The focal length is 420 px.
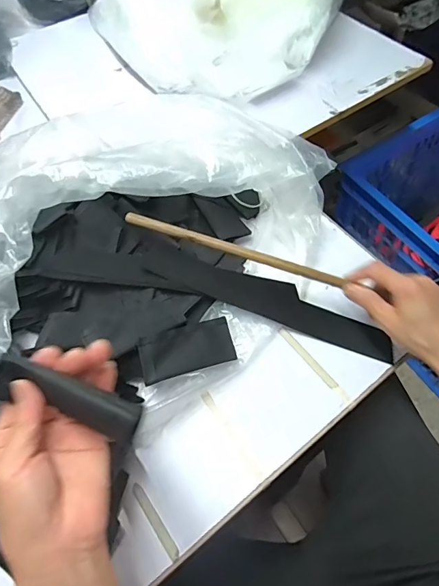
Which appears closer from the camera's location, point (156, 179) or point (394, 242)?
point (156, 179)

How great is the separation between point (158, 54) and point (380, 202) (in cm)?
56.7

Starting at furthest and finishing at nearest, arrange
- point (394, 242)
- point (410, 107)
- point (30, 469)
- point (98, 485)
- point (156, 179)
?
1. point (410, 107)
2. point (394, 242)
3. point (156, 179)
4. point (98, 485)
5. point (30, 469)

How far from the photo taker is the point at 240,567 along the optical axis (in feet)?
1.679

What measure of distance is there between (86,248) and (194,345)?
191 mm

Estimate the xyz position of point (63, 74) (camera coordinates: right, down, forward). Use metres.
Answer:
(-0.300, -0.420, 0.780)

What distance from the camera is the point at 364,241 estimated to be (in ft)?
3.624

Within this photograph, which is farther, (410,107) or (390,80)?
(410,107)

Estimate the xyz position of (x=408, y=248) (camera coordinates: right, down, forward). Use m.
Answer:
(0.445, -0.105, 0.952)

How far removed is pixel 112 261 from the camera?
20.53 inches

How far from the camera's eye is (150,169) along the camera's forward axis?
45.8 cm

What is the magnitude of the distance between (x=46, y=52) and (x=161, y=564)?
34.81 inches

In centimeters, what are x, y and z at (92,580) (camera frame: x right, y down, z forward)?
(-7.8, 17.8, 28.4)

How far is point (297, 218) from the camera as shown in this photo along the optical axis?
533 millimetres

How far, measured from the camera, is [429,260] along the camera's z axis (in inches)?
35.09

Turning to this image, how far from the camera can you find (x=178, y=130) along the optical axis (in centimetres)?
56.0

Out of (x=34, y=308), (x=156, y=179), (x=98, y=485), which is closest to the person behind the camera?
(x=98, y=485)

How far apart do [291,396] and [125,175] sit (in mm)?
306

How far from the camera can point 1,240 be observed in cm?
46.3

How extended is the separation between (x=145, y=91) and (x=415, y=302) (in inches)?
23.06

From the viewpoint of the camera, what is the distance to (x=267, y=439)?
460 mm

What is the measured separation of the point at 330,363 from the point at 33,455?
31.4cm

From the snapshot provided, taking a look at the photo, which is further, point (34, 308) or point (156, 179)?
point (34, 308)
